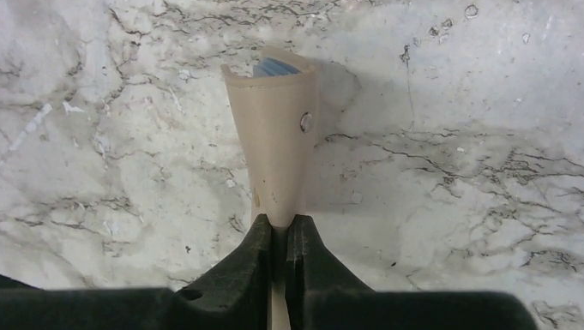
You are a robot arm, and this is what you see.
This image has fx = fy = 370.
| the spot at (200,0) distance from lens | 22 cm |
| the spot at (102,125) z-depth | 26 cm |
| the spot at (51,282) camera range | 33 cm |
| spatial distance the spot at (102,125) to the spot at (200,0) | 11 cm |
